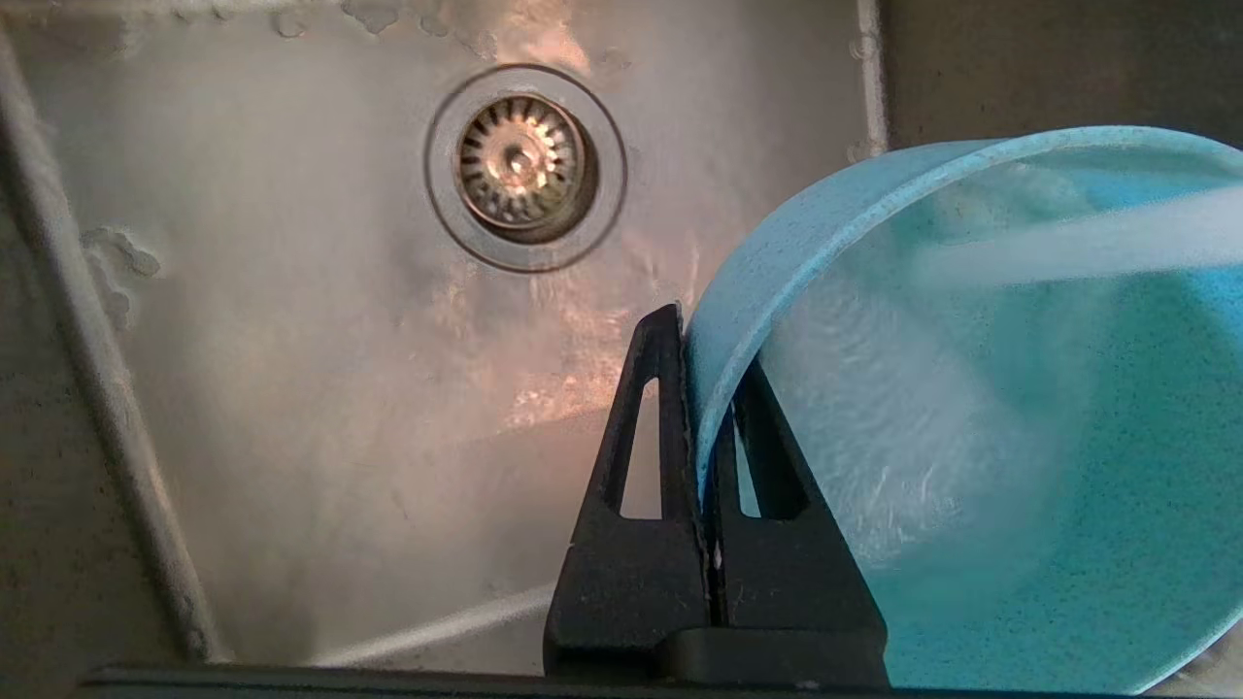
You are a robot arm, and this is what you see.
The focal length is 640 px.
Does the round drain seen at <524, 166> stretch wider than 19 centimeters? No
How far does the camera sit from the teal bowl seen at <1016, 411>? Roughly 17.5 centimeters
Say the depth of the round drain seen at <524, 166>. Roughly 36.4 centimeters
